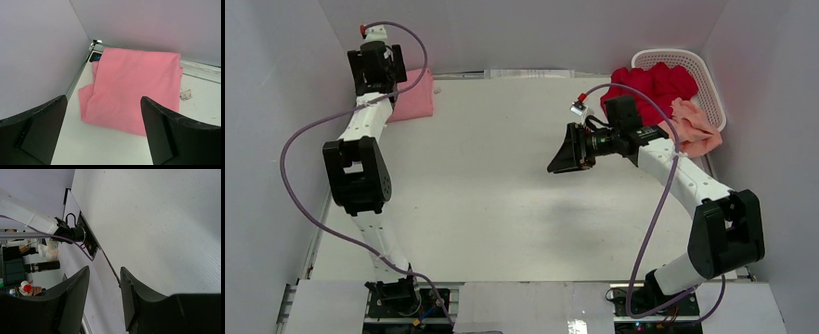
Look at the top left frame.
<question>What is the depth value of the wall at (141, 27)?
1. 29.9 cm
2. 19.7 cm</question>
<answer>1</answer>
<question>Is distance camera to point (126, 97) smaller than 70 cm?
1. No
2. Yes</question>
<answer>2</answer>
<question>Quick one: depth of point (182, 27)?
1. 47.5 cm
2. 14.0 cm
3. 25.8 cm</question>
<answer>3</answer>
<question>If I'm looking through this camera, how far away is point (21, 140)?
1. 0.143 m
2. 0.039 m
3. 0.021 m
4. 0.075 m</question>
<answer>4</answer>
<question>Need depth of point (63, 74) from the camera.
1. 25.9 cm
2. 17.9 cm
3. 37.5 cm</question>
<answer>3</answer>
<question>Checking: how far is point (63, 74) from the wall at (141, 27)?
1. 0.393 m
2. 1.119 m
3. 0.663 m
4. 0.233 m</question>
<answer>4</answer>
